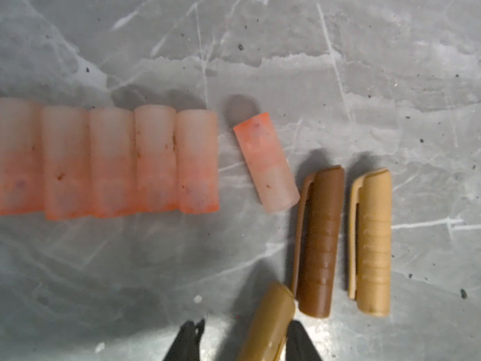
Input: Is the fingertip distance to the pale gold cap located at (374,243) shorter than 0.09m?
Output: Yep.
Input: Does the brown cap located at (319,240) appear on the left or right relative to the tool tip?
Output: Looks like right.
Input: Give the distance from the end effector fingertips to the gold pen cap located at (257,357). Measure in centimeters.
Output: Close to 3.5cm.
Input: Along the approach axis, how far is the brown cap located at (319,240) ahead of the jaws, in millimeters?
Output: About 38mm.
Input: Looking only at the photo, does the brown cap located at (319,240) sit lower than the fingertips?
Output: Nope.
